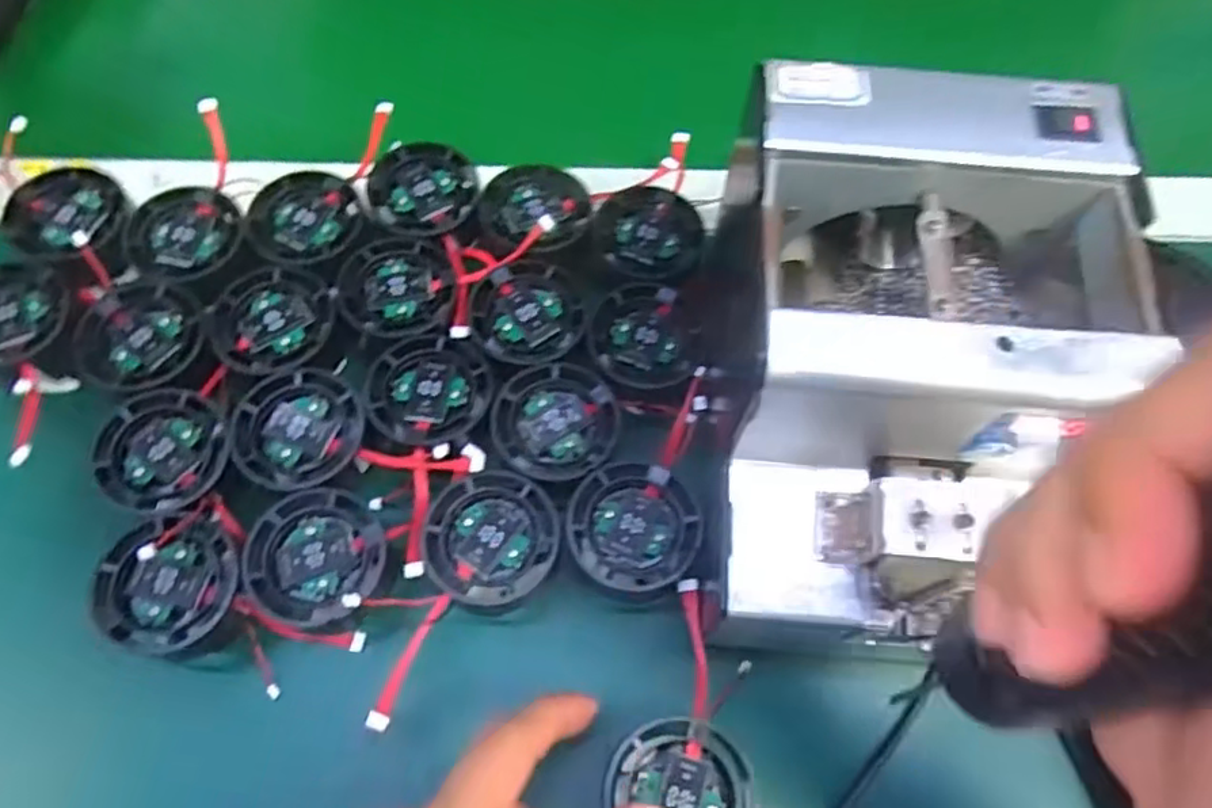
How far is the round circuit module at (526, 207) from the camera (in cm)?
37.8
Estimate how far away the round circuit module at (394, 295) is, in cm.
36.3
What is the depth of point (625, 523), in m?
0.314
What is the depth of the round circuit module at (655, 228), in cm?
37.8
